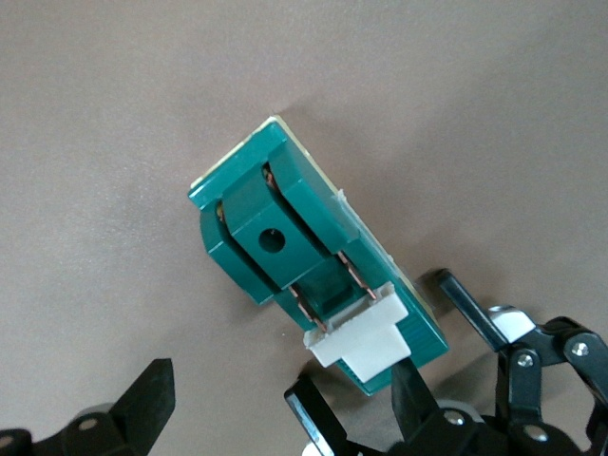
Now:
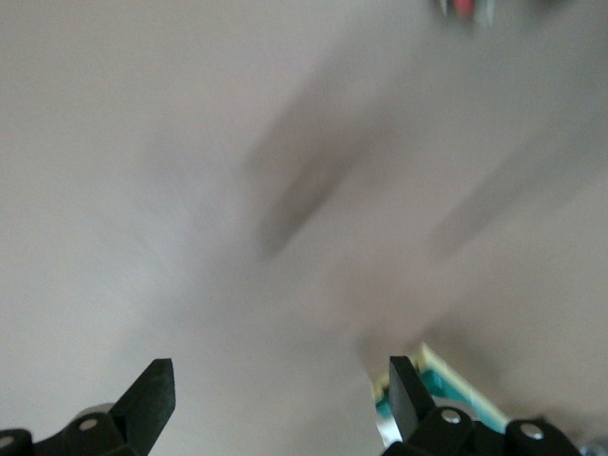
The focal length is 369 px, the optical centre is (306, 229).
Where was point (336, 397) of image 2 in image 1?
[154, 208]
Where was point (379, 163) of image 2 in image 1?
out of view
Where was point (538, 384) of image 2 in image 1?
[443, 210]
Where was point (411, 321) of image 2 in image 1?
[260, 65]
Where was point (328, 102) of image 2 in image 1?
out of view
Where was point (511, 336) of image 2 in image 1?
[406, 113]
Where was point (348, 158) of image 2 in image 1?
out of view
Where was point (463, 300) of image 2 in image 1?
[335, 32]
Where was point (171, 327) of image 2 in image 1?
out of view
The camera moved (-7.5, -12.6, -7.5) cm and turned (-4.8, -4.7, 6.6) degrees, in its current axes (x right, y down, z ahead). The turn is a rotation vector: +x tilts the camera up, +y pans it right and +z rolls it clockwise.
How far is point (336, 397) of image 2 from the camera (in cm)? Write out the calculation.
Same point in image 1: (154, 208)
Lens distortion: small
Corrected for the turn = (154, 208) rotated by (4.8, 4.7, -6.6) degrees = (184, 193)
Shift in y = 193 - 397 = -204 px
Pixels from centre = 193 - 229 = -36 px
Depth = (focal length * move down - pixels from centre * move ahead) / shift = (369 * (-12.6) - (-36) * (-7.5)) / (-204) = (-4649.4 - 270) / (-204) = -4919.4 / (-204) = 24.1 cm
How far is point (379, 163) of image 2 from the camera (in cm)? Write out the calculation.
Same point in image 1: out of view, so can't triangulate
Depth by eye: about 17.5 cm
